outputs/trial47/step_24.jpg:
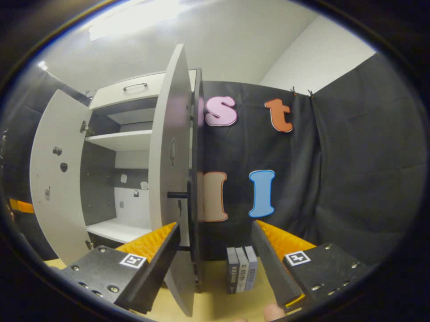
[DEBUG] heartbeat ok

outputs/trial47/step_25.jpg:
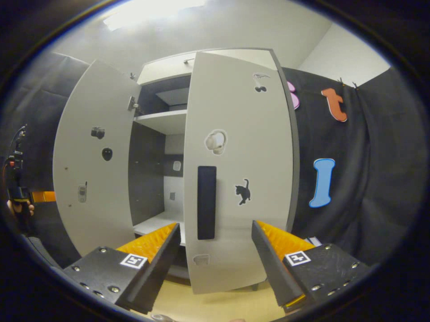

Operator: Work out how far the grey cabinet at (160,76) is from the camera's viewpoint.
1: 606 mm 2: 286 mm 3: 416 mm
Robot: 3
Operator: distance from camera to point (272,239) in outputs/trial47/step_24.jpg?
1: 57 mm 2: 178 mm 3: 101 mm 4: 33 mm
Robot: 3
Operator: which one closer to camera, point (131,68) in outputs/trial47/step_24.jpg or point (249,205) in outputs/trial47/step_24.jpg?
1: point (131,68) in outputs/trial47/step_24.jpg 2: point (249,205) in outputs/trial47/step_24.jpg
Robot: 2
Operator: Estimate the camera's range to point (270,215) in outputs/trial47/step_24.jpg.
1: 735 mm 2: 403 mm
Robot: 1
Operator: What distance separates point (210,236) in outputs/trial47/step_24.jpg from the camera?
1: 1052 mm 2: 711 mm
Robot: 2
